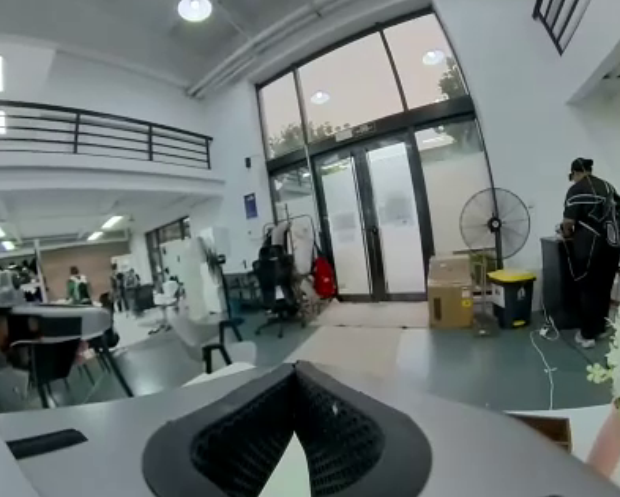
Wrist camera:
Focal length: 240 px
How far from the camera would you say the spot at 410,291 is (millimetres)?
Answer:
roughly 3291 mm
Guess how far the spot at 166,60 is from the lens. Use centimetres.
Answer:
roughly 351.6 cm
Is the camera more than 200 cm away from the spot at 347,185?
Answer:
yes
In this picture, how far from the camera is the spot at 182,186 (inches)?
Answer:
roughly 148.3 in
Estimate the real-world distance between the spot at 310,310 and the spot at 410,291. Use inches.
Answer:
roughly 58.6 in
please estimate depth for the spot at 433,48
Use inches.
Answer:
roughly 105.5 in
